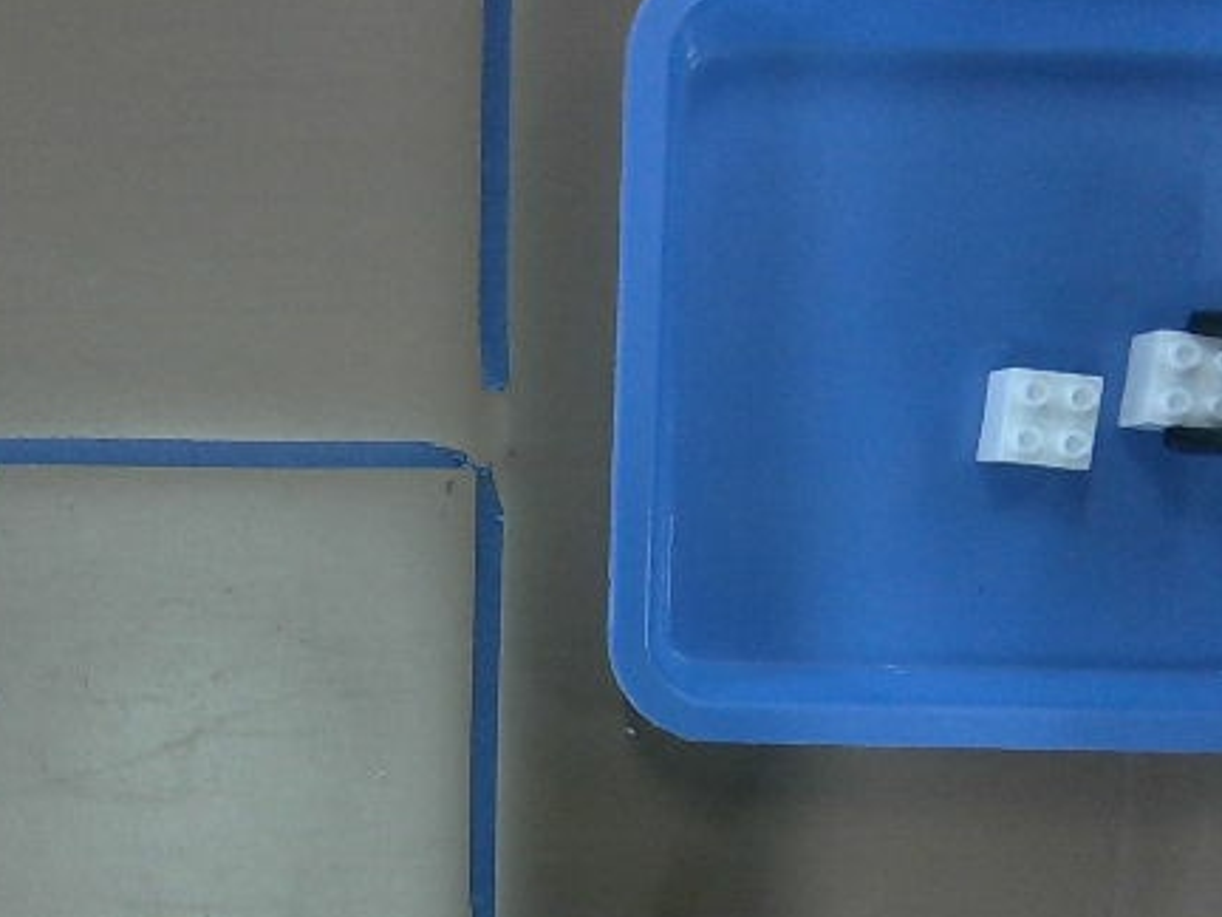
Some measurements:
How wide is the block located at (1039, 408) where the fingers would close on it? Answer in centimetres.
Something like 3.7 centimetres.
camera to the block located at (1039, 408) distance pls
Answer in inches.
I'd estimate 17.7 inches.
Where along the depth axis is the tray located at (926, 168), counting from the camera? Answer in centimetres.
Its depth is about 46.1 centimetres.
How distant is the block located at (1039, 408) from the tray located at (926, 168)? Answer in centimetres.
Around 9.4 centimetres, point to point.
